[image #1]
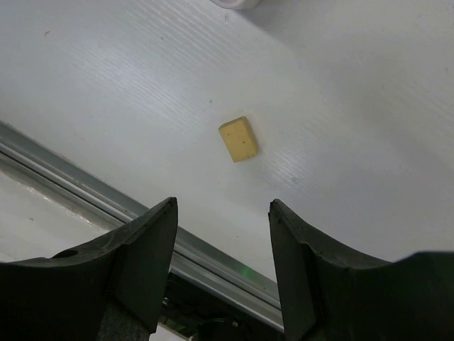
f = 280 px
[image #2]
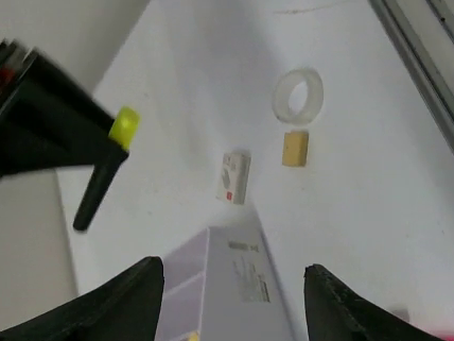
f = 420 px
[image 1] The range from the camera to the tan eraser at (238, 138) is 0.226 meters.
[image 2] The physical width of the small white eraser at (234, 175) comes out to 0.031 meters.
